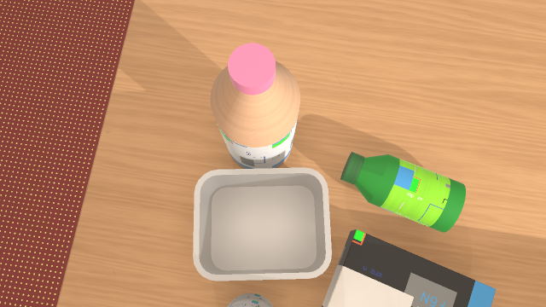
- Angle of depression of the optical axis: 77°
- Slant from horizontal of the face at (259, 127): 60°
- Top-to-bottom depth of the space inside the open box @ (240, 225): 0.070 meters
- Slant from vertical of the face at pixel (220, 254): 90°
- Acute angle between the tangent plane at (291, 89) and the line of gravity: 30°
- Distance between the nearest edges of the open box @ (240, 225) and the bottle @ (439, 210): 0.024 meters
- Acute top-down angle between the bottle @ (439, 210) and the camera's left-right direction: 22°
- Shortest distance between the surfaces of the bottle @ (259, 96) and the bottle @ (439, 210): 0.057 meters
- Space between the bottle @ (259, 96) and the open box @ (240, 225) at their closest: 0.009 meters
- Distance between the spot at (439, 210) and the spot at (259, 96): 0.210 meters
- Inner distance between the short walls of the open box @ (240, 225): 0.105 meters
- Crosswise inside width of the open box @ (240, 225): 0.083 meters
